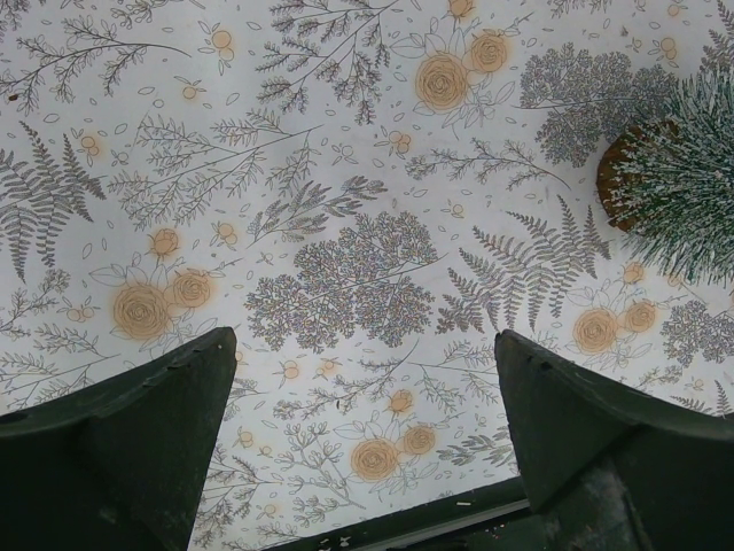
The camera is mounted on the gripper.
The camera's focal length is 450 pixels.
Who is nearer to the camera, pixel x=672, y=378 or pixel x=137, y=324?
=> Pixel x=137, y=324.
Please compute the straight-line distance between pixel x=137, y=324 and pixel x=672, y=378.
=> Approx. 45.0 cm.
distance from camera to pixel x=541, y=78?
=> Approx. 33.3 cm.
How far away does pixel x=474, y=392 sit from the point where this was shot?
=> Approx. 37.4 cm.
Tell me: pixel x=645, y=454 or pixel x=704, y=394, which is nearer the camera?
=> Pixel x=645, y=454.
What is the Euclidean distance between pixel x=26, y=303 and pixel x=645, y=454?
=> Approx. 38.9 cm.
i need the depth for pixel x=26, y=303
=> Approx. 32.4 cm.
